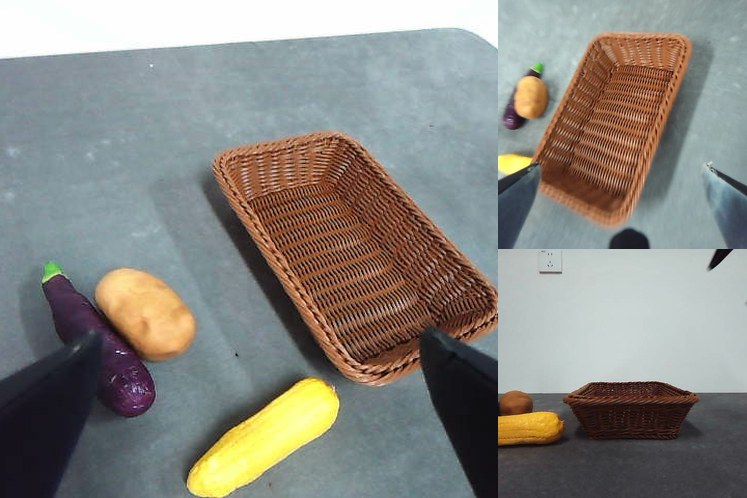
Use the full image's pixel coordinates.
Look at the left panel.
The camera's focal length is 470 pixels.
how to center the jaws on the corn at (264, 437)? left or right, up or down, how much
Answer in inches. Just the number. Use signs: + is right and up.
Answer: [0.1, -7.1]
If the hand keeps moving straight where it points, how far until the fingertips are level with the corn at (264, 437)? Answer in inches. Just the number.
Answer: 6.4
